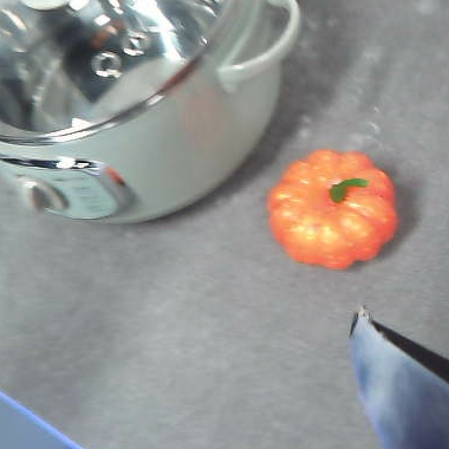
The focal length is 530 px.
**Question:** What width must the gripper clear to close on the pumpkin at pixel 331,206?
Options: 81 mm | 143 mm
**Answer:** 81 mm

**Question:** the pumpkin at pixel 331,206 vs the lid at pixel 92,30, which is further away
Options: the lid | the pumpkin
**Answer:** the lid

**Question:** Report the point-to-point distance between the pumpkin at pixel 331,206 and the pot at pixel 145,143.
Options: 73 mm | 213 mm | 125 mm | 364 mm
**Answer:** 125 mm

